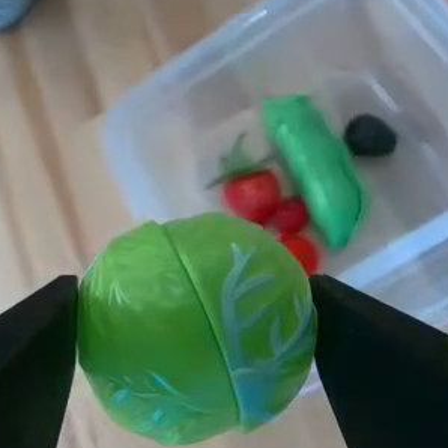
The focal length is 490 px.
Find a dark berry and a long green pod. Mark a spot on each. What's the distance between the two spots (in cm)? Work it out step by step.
Dark berry: at (370, 136), depth ≈ 25.6 cm
Long green pod: at (313, 151), depth ≈ 25.4 cm
Difference across the image ≈ 3.2 cm
Depth difference = 25.6 − 25.4 = 0.2 cm
Distance = √(difference across the image² + depth difference²) = √(3.2² + 0.2²) = 3.2 cm
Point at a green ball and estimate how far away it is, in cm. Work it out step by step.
Location: (196, 310)
Opposite edges: (79, 346), (314, 311)
Size in the image = √((314 − 79)² + (346 − 311)²) = 238 px
Actual size ≈ 4.7 cm
Distance = focal length × actual size / size in the image = 490 × 4.7 / 238 = 9.7 cm
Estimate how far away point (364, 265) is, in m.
0.26
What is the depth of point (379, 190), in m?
0.26
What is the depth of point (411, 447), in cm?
7.0
